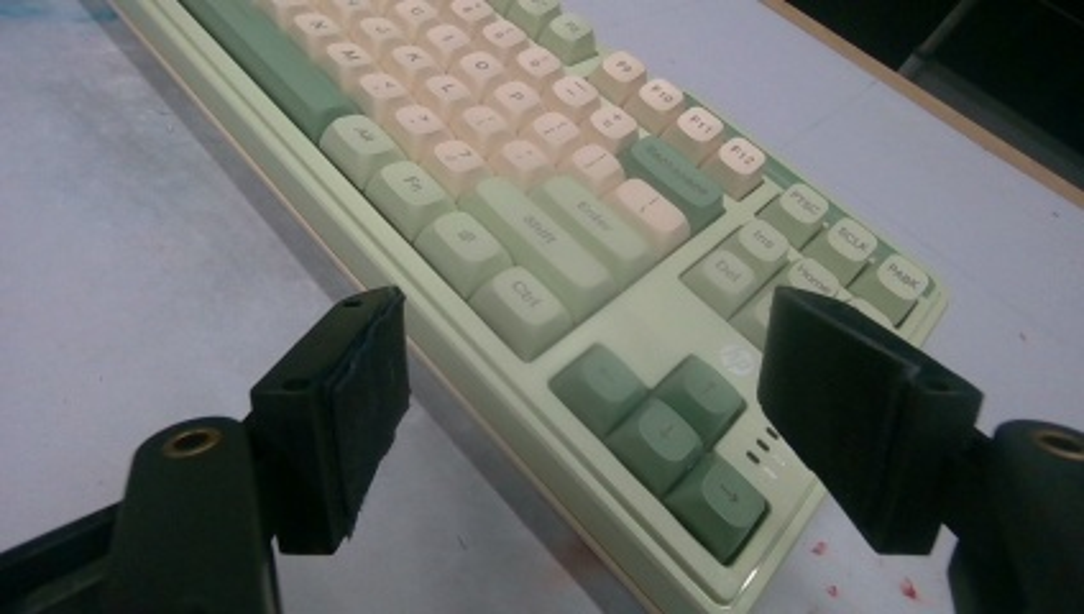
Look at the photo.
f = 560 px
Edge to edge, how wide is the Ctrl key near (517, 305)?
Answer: 0.9 inches
